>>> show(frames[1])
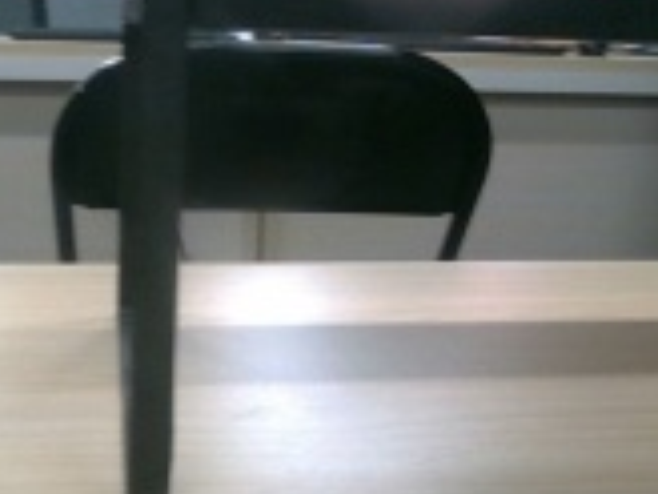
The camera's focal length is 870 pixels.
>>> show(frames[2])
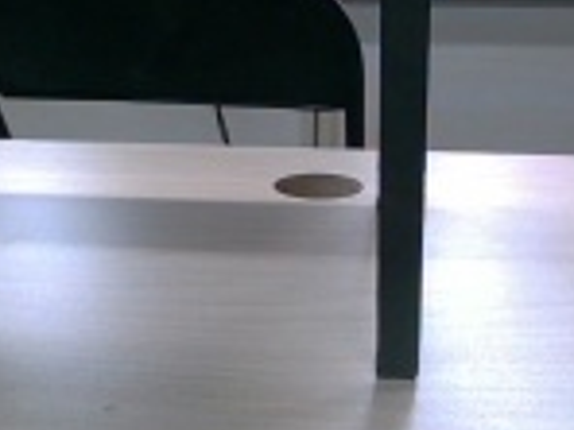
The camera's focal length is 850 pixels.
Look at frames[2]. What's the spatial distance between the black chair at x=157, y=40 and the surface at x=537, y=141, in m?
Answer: 0.924 meters
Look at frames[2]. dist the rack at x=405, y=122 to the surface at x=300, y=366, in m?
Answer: 0.102 meters
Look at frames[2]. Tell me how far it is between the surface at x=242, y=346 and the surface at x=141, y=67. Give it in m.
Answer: 0.632 meters
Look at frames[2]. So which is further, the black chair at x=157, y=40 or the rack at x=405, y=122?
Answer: the black chair
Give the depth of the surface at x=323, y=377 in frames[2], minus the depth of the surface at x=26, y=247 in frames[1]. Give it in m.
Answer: -1.240 meters
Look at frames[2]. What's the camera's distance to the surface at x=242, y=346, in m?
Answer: 0.299 meters
